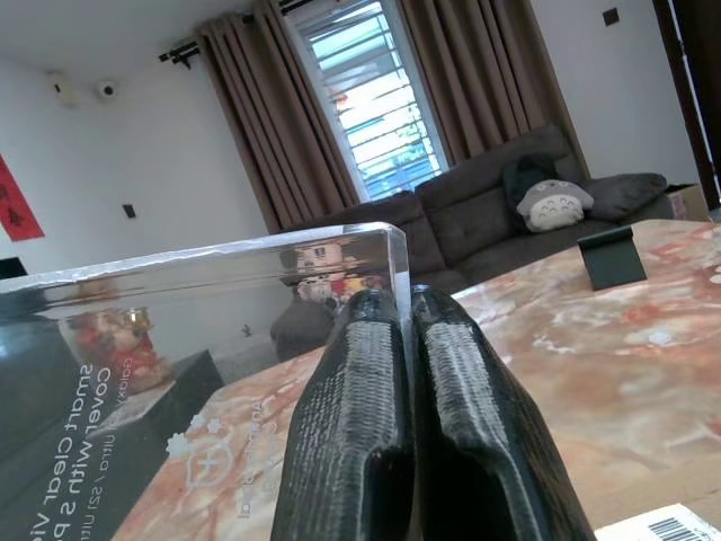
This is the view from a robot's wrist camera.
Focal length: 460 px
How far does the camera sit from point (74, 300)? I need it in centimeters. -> 11.6
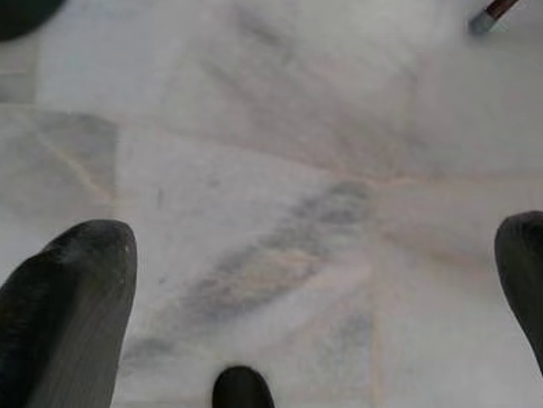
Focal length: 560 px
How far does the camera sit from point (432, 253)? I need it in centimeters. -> 69.0
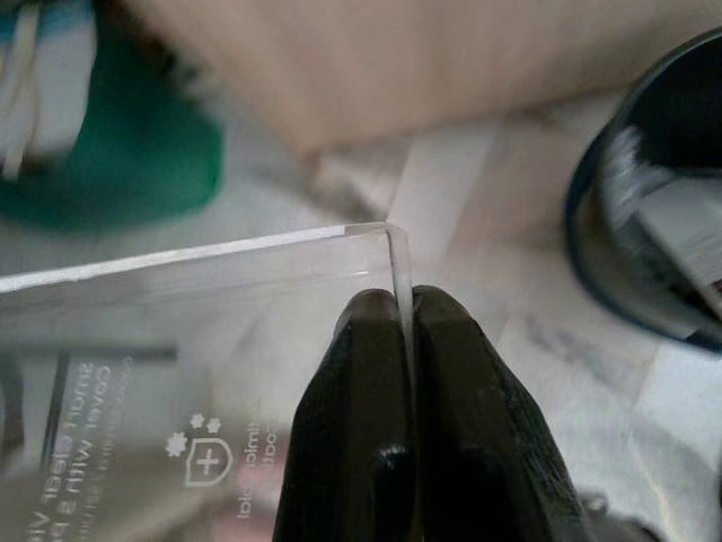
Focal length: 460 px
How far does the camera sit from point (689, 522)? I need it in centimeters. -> 59.0
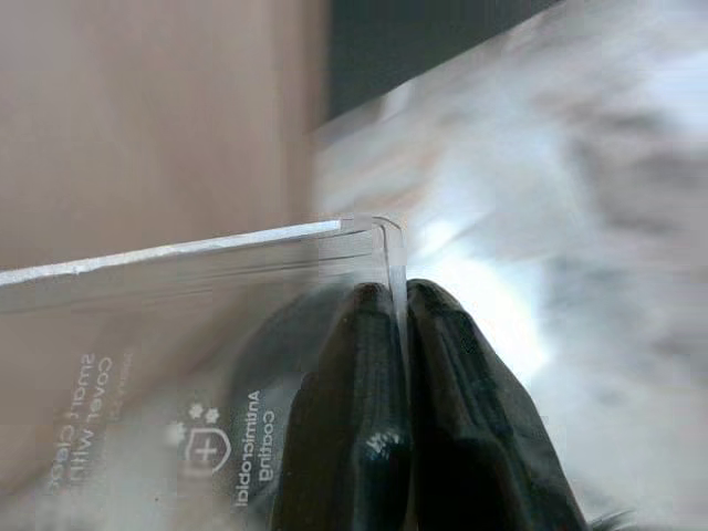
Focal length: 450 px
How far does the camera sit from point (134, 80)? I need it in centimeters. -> 23.1
